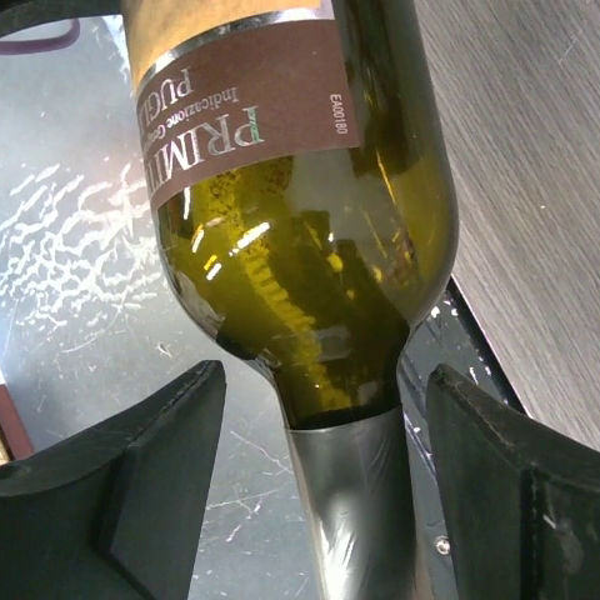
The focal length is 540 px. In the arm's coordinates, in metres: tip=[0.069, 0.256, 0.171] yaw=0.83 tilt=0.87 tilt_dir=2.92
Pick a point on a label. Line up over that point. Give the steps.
Label: pixel (244, 96)
Spot straight below the gripper: (481, 302)
Error right in the image ~ 0.006 m, ignoring height (the point only appears left of the landing spot because of the viewpoint)
Error up in the image ~ 0.064 m
Image right, in the arm's axes = (cos(yaw), sin(yaw)) = (cos(0.83), sin(0.83)) = (0.675, 0.738)
Image up, in the arm's axes = (-sin(yaw), cos(yaw)) = (-0.738, 0.675)
Move = error right * image right + error up * image up = 0.006 * (0.675, 0.738) + 0.064 * (-0.738, 0.675) = (-0.043, 0.048) m
Goal = tip + move = (0.069, 0.256) + (-0.043, 0.048) = (0.026, 0.304) m
Distance to move = sqrt((-0.043)**2 + 0.048**2) = 0.064 m
Lined up to begin with (within 0.02 m)? 0.064 >= 0.02, so no
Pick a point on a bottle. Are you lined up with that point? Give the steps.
Bottle: pixel (296, 165)
Spot straight below the gripper: (481, 302)
Error right in the image ~ 0.016 m, ignoring height (the point only appears left of the landing spot because of the viewpoint)
Error up in the image ~ 0.052 m
Image right, in the arm's axes = (cos(yaw), sin(yaw)) = (cos(0.83), sin(0.83)) = (0.675, 0.738)
Image up, in the arm's axes = (-sin(yaw), cos(yaw)) = (-0.738, 0.675)
Move = error right * image right + error up * image up = 0.016 * (0.675, 0.738) + 0.052 * (-0.738, 0.675) = (-0.028, 0.047) m
Goal = tip + move = (0.069, 0.256) + (-0.028, 0.047) = (0.041, 0.303) m
Distance to move = sqrt((-0.028)**2 + 0.047**2) = 0.055 m
Lined up (within 0.02 m)? 0.055 >= 0.02, so no
